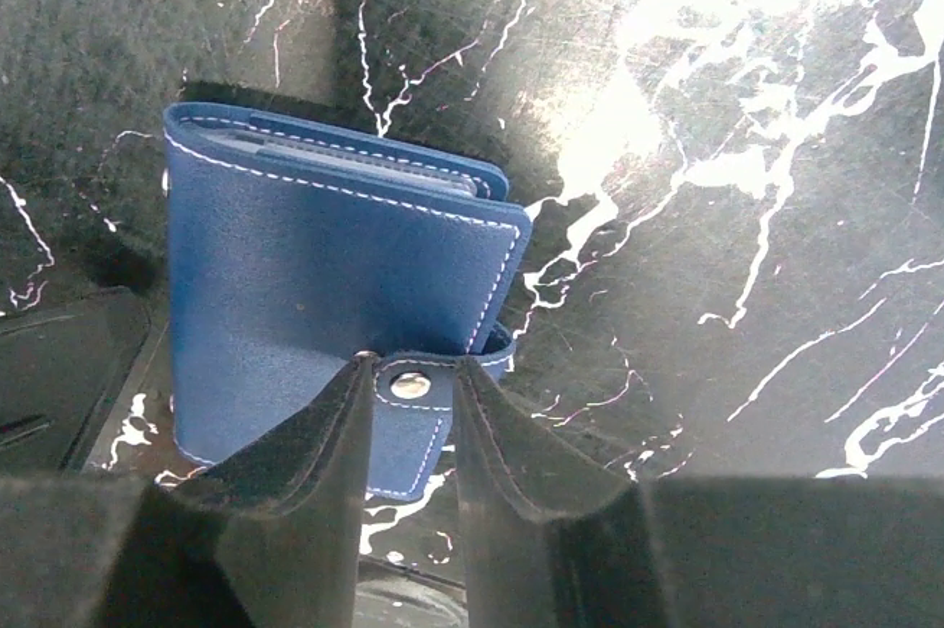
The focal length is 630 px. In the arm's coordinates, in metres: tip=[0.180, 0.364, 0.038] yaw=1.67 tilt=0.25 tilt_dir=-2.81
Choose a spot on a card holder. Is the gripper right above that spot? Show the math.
Card holder: pixel (343, 257)
Where the gripper would land: (386, 362)
Error right in the image: about -0.009 m
Error up in the image: about 0.028 m
Image right, in the arm's axes = (cos(yaw), sin(yaw)) = (cos(1.67), sin(1.67)) = (-0.099, 0.995)
Image up, in the arm's axes = (-sin(yaw), cos(yaw)) = (-0.995, -0.099)
Move = error right * image right + error up * image up = -0.009 * (-0.099, 0.995) + 0.028 * (-0.995, -0.099) = (-0.027, -0.012) m
Target = tip + move = (0.180, 0.364) + (-0.027, -0.012) = (0.153, 0.352) m
Distance to move = sqrt((-0.027)^2 + (-0.012)^2) = 0.030 m
Lined up (within 0.02 m)? 0.030 >= 0.02, so no
